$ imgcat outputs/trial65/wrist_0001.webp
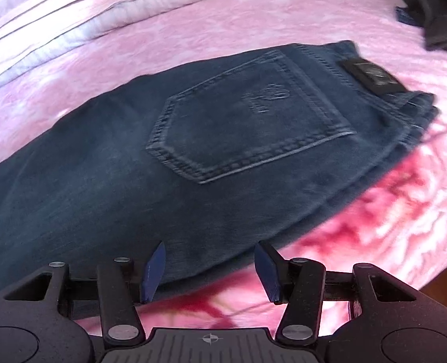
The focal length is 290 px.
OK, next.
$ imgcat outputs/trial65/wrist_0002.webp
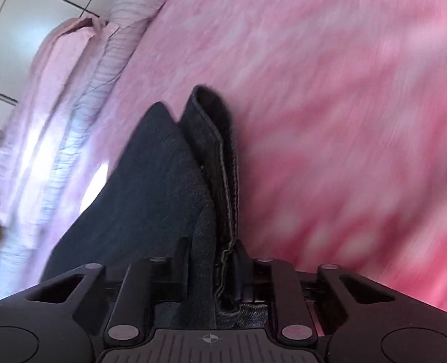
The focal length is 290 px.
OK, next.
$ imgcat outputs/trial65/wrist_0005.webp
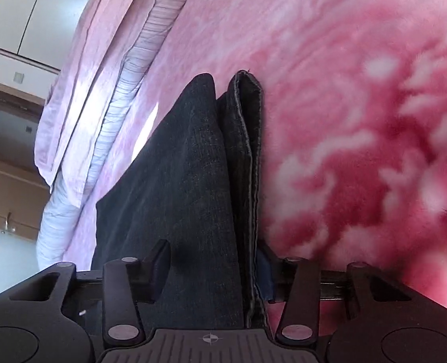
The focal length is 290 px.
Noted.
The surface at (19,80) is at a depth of 177.1 cm.
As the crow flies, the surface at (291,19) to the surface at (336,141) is 12.1 cm.
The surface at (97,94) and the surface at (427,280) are 77.2 cm apart.
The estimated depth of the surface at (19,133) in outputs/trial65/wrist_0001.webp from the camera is 41.9 cm.
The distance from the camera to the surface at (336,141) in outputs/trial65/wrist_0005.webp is 13.0 cm.
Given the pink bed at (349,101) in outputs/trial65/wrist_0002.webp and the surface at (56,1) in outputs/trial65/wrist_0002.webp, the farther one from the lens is the surface at (56,1) in outputs/trial65/wrist_0002.webp.
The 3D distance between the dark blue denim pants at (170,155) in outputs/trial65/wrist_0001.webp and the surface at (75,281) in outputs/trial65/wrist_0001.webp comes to 17.8 cm.
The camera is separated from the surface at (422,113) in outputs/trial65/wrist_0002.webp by 10.9 cm.
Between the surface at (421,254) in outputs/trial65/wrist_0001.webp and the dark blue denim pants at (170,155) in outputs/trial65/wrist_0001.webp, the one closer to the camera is the surface at (421,254) in outputs/trial65/wrist_0001.webp.
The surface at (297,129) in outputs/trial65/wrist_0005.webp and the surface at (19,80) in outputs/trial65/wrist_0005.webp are 238.8 cm apart.
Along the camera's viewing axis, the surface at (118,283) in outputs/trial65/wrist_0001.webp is 7.7 cm out.
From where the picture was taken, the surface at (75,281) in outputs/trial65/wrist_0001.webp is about 8.0 cm away.
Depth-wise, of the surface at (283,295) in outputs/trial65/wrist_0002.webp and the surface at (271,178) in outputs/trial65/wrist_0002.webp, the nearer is the surface at (283,295) in outputs/trial65/wrist_0002.webp.
